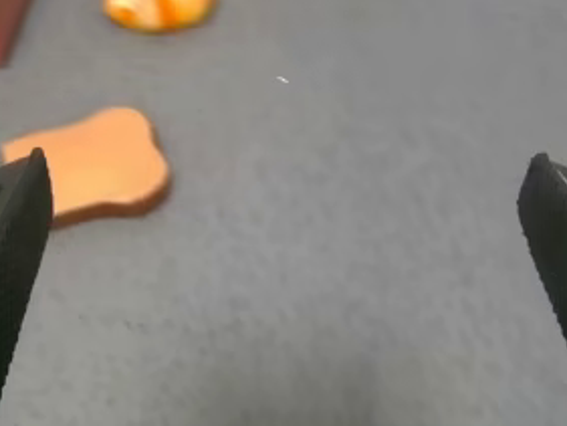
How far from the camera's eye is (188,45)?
23.43 inches

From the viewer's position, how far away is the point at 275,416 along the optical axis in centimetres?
40.8

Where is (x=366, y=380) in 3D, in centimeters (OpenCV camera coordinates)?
(5.2, 10.8, 42.9)

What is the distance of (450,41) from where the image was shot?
632 millimetres

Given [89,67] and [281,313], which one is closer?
[281,313]

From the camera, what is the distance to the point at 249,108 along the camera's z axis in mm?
557

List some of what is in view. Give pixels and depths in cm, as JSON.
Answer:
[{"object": "toast slice", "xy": [89, 166], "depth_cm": 47.7}]

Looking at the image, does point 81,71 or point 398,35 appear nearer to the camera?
point 81,71

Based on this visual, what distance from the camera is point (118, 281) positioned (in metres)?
0.45

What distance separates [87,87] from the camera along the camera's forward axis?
553 mm

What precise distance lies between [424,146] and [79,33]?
32.7 centimetres

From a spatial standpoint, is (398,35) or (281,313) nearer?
(281,313)

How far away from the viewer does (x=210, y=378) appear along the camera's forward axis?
41.8cm

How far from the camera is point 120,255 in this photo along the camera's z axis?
46.2 centimetres

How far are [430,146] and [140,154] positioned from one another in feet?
0.78

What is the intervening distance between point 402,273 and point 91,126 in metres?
0.26

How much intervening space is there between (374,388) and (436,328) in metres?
0.06

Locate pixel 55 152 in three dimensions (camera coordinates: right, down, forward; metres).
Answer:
(-0.172, -0.046, 0.482)
